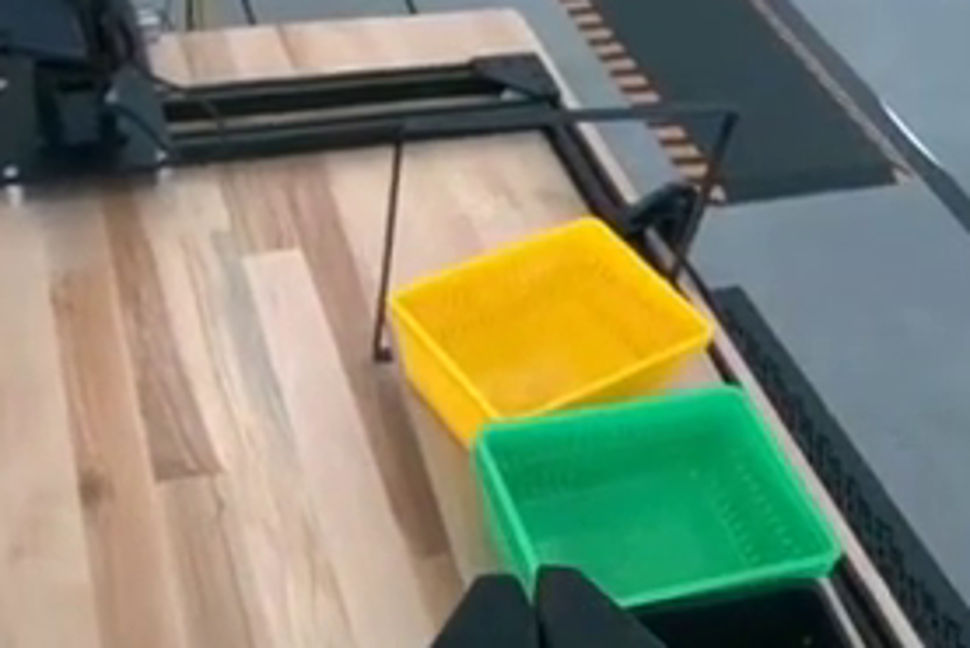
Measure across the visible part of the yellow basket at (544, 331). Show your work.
True span ≈ 16.0 cm
Edges: (416, 380), (671, 284)
Apparent span = √((671 − 416)² + (380 − 284)²) = 272 px
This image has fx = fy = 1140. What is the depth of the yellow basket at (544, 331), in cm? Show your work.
Depth = focal length × true span ÷ apparent span = 1140 × 16.0 ÷ 272 = 67.1 cm
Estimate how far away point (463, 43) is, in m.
0.994
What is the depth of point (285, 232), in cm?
82.6
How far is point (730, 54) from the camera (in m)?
2.637
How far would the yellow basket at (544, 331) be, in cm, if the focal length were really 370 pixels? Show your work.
Depth = focal length × true span ÷ apparent span = 370 × 16.0 ÷ 272 = 21.8 cm
